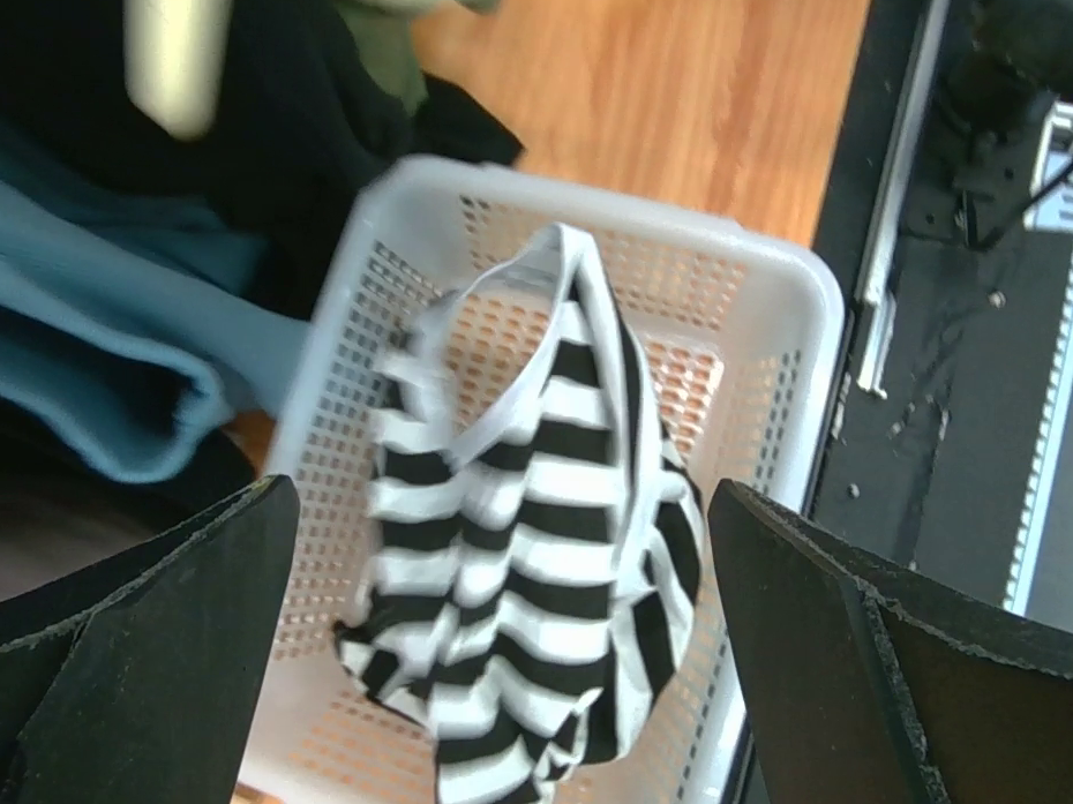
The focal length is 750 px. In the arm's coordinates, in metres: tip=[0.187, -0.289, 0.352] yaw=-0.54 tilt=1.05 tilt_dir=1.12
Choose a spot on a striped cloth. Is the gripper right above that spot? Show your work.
Striped cloth: pixel (514, 644)
Spot straight below the gripper: (572, 520)
Offset right in the image ≈ -0.030 m
Offset up in the image ≈ -0.060 m
Image right, in the arm's axes = (cos(yaw), sin(yaw)) = (cos(-0.54), sin(-0.54)) = (0.858, -0.514)
Image up, in the arm's axes = (-sin(yaw), cos(yaw)) = (0.514, 0.858)
Move = offset right × image right + offset up × image up = -0.030 × (0.858, -0.514) + (-0.060) × (0.514, 0.858) = (-0.057, -0.036) m
Goal = tip + move = (0.187, -0.289) + (-0.057, -0.036) = (0.130, -0.325) m
Distance to move = √((-0.057)² + (-0.036)²) = 0.067 m
Lined up (within 0.02 m)? 0.067 ≥ 0.02, so no
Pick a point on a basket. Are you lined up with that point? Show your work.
Basket: pixel (729, 295)
Spot straight below the gripper: (572, 520)
Offset right in the image ≈ 0.087 m
Offset up in the image ≈ 0.129 m
Image right, in the arm's axes = (cos(yaw), sin(yaw)) = (cos(-0.54), sin(-0.54)) = (0.858, -0.514)
Image up, in the arm's axes = (-sin(yaw), cos(yaw)) = (0.514, 0.858)
Move = offset right × image right + offset up × image up = 0.087 × (0.858, -0.514) + 0.129 × (0.514, 0.858) = (0.141, 0.066) m
Goal = tip + move = (0.187, -0.289) + (0.141, 0.066) = (0.328, -0.223) m
Distance to move = √(0.141² + 0.066²) = 0.156 m
Lined up (within 0.02 m)? 0.156 ≥ 0.02, so no
